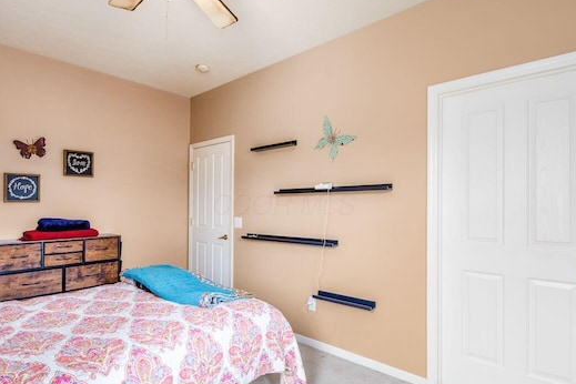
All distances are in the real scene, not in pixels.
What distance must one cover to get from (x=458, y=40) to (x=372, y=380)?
2.40m

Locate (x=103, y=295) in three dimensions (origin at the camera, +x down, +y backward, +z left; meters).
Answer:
(0.71, -2.46, 1.26)

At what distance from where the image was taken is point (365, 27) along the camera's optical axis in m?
2.90

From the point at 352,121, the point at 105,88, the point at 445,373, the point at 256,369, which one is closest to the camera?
the point at 256,369

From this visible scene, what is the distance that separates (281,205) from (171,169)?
1.64 metres

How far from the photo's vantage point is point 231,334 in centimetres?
197

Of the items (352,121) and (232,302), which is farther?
(352,121)

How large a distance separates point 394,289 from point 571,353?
1039mm

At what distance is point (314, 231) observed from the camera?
3.17m

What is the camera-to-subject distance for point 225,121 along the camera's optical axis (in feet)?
13.2

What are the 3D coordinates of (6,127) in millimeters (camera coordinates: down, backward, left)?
(-559, -3160, 2438)

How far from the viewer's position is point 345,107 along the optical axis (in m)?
3.01

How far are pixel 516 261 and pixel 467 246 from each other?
0.29 m

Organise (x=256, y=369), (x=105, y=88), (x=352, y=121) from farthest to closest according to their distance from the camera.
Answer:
(x=105, y=88), (x=352, y=121), (x=256, y=369)

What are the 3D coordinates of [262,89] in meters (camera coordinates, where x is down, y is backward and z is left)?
(-1.01, -3.66, 0.25)

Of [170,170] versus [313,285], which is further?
[170,170]

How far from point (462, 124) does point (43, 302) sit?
2.96 m

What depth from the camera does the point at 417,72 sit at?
2.64m

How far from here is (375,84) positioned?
9.33 ft

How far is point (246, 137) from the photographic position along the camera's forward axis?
3794mm

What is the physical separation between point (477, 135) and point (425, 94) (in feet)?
1.48

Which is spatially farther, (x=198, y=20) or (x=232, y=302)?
(x=198, y=20)

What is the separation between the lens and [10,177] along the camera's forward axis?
3150mm
